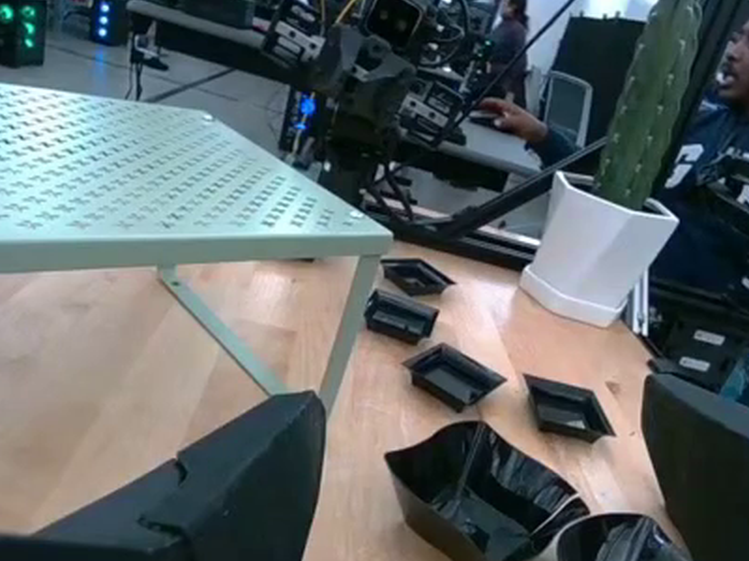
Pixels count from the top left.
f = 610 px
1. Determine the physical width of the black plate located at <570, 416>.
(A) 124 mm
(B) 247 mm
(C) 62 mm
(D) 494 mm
C
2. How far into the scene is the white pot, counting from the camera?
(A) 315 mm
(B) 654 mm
B
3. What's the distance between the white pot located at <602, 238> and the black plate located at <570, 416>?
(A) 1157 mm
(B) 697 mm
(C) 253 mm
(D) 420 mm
C
